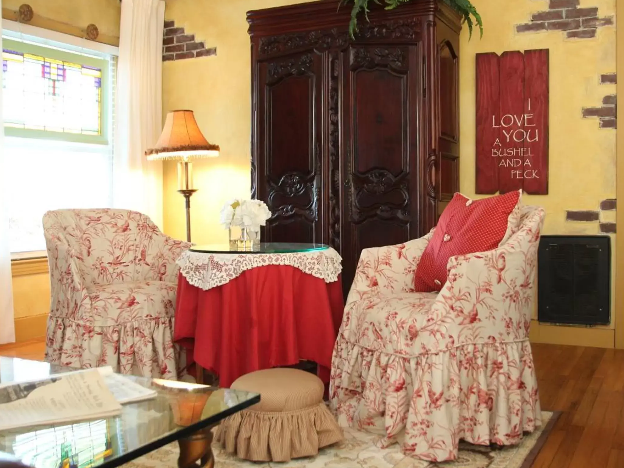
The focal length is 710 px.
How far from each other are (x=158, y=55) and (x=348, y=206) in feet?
8.08

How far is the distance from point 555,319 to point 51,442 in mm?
3695

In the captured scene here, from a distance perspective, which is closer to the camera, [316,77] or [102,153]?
[316,77]

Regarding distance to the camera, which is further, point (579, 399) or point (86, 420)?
point (579, 399)

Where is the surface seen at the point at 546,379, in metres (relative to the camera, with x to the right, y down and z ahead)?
(1.22, 0.75, 3.66)

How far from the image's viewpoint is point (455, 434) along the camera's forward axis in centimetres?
257

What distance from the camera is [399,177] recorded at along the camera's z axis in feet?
14.6

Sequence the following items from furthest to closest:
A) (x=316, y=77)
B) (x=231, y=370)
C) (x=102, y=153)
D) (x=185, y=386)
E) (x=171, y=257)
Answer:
1. (x=102, y=153)
2. (x=316, y=77)
3. (x=171, y=257)
4. (x=231, y=370)
5. (x=185, y=386)

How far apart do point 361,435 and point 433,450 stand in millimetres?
363

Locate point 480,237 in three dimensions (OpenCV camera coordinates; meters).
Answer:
(0.68, 0.02, 2.86)

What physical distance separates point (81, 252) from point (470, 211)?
2067 mm

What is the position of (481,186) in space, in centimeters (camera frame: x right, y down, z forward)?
(114, -32, 477)

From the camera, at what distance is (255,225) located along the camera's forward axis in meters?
3.60

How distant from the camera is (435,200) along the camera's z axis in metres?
4.38

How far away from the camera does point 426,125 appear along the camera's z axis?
4374mm

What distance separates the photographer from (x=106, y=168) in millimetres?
5816

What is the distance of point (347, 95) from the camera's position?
4639mm

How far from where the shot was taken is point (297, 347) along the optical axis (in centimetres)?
329

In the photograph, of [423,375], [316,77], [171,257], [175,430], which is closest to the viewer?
[175,430]

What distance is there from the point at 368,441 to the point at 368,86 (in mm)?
2532

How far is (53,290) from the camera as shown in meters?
3.73

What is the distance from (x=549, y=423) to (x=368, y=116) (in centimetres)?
234

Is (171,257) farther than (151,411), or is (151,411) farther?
(171,257)
